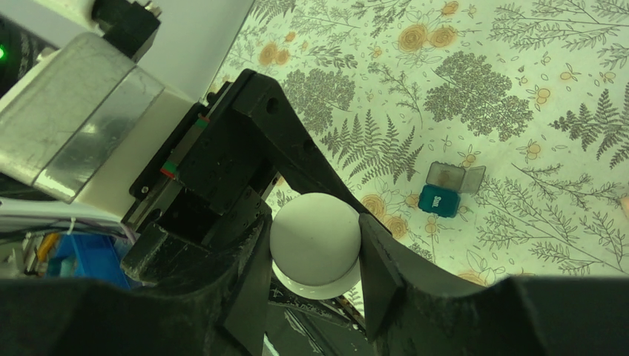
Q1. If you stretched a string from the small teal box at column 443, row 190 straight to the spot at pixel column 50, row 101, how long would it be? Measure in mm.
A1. 341 millimetres

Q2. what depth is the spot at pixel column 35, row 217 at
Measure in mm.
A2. 634 millimetres

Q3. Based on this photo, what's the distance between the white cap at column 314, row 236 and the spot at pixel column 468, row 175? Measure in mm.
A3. 273 millimetres

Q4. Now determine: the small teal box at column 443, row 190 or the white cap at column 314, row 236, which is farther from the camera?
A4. The small teal box

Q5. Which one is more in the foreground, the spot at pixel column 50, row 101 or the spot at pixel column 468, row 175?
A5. The spot at pixel column 50, row 101

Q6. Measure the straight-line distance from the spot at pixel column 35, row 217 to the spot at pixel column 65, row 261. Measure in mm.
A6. 208 millimetres

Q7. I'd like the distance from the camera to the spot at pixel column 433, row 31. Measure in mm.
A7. 414 millimetres

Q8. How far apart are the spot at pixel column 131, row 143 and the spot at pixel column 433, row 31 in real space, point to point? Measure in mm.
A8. 408 millimetres

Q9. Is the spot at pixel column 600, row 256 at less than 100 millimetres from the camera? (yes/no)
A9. No

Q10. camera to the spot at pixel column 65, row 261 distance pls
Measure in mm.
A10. 786 millimetres

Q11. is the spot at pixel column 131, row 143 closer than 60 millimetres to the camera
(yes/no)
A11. No

